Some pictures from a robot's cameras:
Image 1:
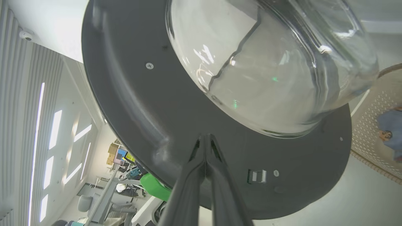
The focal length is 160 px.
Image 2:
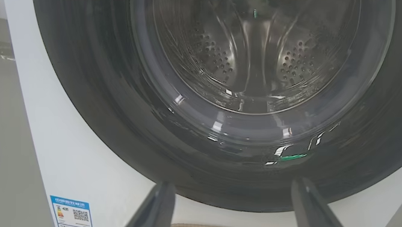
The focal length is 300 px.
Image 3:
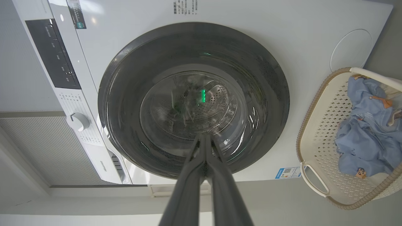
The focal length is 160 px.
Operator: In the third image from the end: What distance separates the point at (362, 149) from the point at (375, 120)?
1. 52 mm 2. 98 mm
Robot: 2
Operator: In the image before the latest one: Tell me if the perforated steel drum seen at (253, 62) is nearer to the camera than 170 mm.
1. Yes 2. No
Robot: 2
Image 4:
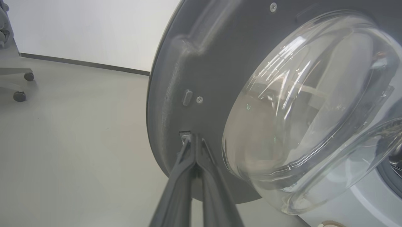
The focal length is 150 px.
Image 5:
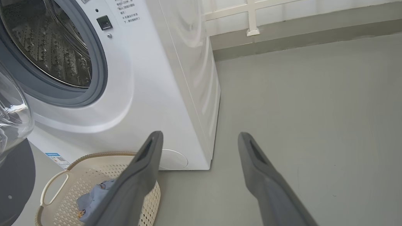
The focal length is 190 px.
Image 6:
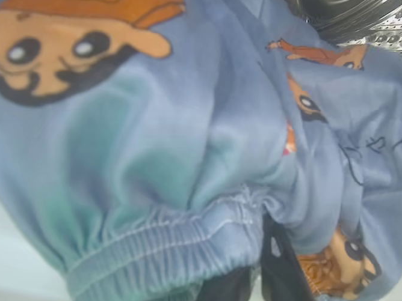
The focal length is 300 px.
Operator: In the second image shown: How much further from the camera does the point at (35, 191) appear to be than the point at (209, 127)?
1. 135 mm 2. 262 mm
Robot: 2
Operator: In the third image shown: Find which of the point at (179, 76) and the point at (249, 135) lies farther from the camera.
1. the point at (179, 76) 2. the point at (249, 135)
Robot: 2
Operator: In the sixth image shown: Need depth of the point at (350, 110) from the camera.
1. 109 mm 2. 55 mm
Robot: 1
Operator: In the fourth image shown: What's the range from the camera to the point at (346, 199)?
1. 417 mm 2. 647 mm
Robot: 1
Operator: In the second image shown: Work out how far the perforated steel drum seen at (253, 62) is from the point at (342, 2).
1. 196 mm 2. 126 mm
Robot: 2
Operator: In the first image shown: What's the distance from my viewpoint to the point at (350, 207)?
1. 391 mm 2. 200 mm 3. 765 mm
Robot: 1
